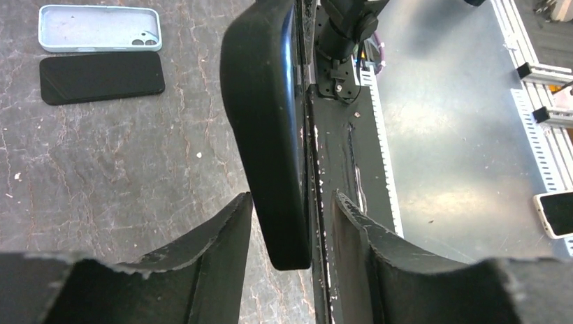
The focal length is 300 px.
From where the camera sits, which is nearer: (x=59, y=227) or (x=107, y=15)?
(x=59, y=227)

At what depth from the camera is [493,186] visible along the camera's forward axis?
0.531m

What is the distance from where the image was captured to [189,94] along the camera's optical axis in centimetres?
44.6

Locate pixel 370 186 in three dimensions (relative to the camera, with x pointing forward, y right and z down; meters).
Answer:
(0.467, 0.130, 0.039)

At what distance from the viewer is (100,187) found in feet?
1.225

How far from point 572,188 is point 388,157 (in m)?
0.417

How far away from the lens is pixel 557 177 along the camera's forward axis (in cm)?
58.1

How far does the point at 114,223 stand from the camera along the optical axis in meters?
0.363

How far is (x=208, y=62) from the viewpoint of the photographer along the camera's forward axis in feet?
1.554

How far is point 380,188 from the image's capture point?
0.470 metres

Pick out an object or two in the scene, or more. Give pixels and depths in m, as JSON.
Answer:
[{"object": "empty light-blue case", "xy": [98, 28], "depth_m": 0.442}, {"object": "bare black phone", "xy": [101, 77], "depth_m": 0.416}, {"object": "white-edged phone", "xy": [563, 213], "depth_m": 0.536}]

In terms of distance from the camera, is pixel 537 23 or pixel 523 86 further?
pixel 537 23

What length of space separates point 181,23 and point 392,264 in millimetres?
526

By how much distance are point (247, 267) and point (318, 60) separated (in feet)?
1.152

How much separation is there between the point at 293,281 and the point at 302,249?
331 mm

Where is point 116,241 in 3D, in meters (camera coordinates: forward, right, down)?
(0.357, -0.199, 0.094)

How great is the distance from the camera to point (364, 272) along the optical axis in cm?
7.2

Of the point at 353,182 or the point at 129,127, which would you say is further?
the point at 353,182
